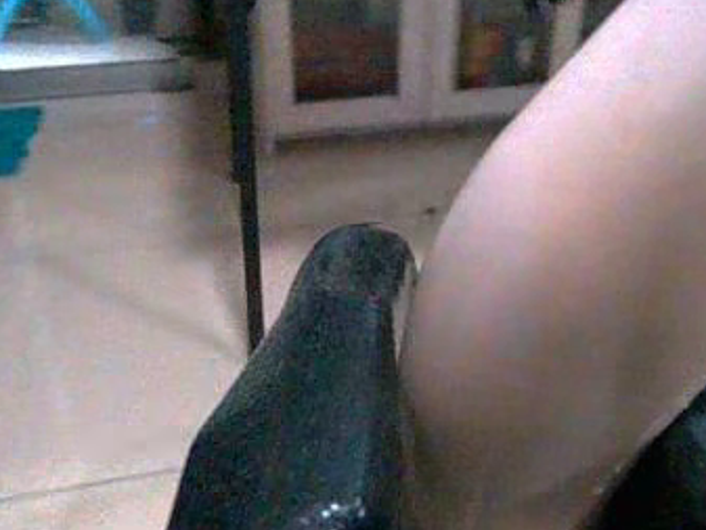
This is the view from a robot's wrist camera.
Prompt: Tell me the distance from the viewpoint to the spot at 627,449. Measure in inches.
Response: Approximately 2.5 inches.

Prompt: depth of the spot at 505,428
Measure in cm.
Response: Close to 6.3 centimeters.

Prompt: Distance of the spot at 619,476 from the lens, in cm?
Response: I'd estimate 6.6 centimeters.

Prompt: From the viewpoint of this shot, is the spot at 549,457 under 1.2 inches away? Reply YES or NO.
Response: NO

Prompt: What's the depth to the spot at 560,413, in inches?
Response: I'd estimate 2.4 inches.

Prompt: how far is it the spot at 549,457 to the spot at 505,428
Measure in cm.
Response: My estimate is 0.4 centimeters.

